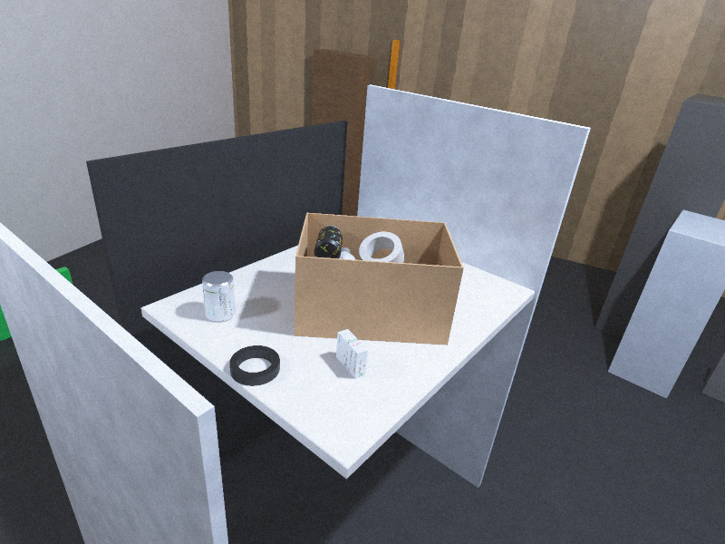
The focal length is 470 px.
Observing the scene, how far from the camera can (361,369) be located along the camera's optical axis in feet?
3.377

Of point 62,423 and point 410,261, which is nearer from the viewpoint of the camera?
point 62,423

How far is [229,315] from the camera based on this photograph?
3.865 ft

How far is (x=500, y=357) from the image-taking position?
1601mm

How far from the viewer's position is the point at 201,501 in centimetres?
55.0

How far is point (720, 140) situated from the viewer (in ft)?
7.388

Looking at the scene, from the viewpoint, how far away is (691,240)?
6.982ft

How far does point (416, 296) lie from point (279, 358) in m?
0.342

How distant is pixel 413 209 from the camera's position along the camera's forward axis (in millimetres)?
1629

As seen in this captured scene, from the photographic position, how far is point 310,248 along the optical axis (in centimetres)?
131.8

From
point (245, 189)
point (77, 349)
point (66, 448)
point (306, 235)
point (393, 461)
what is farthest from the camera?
point (393, 461)

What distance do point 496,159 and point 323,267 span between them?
661 mm

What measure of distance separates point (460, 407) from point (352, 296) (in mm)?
931

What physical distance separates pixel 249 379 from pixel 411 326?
400 mm

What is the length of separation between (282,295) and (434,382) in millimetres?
500

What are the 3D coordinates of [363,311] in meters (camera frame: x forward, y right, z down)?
(1.115, 0.003, 0.094)

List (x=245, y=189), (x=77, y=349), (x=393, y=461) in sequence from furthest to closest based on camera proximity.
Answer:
(x=393, y=461), (x=245, y=189), (x=77, y=349)

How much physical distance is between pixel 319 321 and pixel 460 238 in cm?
64.0

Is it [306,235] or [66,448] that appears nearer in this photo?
[66,448]

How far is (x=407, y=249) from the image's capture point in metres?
1.322

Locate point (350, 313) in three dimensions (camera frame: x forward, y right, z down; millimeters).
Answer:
(1118, -29, 98)

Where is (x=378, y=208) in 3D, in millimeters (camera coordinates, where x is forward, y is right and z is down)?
(1729, 59, -236)
